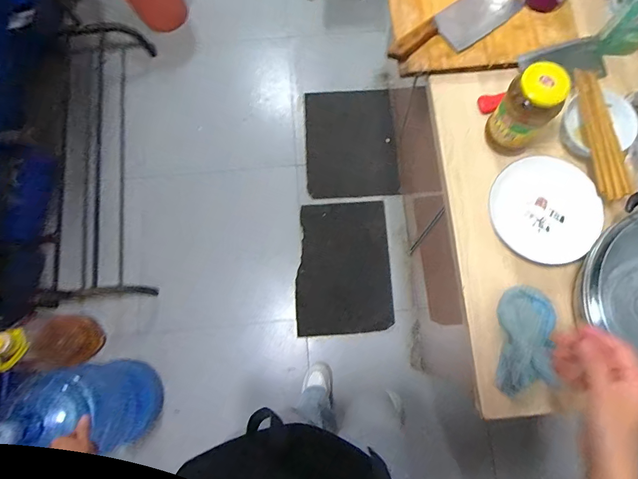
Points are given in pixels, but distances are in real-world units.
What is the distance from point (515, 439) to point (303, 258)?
905 millimetres

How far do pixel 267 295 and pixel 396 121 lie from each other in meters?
0.783

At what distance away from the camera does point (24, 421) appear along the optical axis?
939 millimetres

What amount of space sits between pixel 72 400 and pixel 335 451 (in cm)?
91.2

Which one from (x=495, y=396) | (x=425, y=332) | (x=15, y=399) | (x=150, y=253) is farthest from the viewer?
(x=150, y=253)

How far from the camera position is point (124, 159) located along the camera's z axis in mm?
1516

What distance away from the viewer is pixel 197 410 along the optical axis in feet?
4.202

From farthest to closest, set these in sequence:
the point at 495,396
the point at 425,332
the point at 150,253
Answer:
the point at 150,253, the point at 425,332, the point at 495,396

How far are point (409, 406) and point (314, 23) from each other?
155.9 cm

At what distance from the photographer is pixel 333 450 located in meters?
0.440

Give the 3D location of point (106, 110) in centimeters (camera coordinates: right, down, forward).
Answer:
(-81.0, -49.6, 154.9)

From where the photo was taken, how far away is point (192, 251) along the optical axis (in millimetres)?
1531

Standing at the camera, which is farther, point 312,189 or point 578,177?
point 312,189

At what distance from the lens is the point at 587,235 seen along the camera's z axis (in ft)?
2.012

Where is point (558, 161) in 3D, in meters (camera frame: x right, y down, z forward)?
(0.423, -0.138, 0.632)

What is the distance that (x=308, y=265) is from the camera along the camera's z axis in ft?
4.592

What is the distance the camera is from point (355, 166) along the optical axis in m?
1.480

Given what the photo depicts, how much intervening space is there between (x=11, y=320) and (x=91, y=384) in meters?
0.375

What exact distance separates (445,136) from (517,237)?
0.227 meters

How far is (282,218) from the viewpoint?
1513 mm

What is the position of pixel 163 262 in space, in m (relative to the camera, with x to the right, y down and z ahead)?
(-0.577, 0.086, 1.484)

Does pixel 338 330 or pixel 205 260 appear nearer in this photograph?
pixel 338 330
